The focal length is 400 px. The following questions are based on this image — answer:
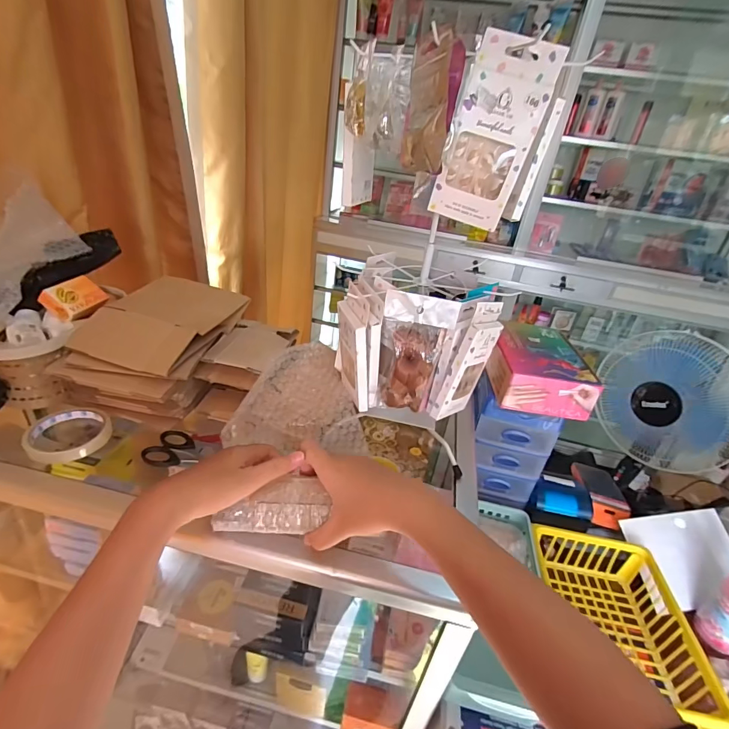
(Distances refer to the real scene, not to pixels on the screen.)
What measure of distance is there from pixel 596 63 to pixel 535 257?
77.1 centimetres

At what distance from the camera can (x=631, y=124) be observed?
1.584m

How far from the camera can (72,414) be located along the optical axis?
20.93 inches

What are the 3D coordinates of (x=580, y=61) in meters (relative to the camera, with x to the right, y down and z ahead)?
(0.808, -1.134, 1.506)

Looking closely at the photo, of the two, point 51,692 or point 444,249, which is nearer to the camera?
point 51,692

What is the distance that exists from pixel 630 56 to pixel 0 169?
2050mm

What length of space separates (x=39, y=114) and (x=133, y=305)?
0.438 m

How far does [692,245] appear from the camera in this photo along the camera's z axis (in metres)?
1.904

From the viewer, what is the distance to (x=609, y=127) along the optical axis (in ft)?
5.302

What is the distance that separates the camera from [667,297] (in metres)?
1.684

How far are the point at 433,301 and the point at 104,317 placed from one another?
1.450ft

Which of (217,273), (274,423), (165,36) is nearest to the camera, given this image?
(274,423)

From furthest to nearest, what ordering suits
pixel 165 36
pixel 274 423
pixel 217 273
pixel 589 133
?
pixel 589 133 → pixel 217 273 → pixel 165 36 → pixel 274 423

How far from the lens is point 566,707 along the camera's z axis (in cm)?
27.5

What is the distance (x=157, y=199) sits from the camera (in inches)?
39.27

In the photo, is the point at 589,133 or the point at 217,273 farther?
the point at 589,133

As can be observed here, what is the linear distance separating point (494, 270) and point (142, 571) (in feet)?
5.578

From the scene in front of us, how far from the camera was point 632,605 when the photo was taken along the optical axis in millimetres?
658

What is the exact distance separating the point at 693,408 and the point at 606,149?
1115 millimetres

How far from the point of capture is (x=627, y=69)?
1.573 m

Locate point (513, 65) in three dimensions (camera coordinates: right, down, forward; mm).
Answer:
(120, -242, 325)

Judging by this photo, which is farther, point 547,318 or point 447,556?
point 547,318

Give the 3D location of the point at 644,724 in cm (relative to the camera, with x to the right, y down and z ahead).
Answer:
(18.0, 23.1, 25.9)
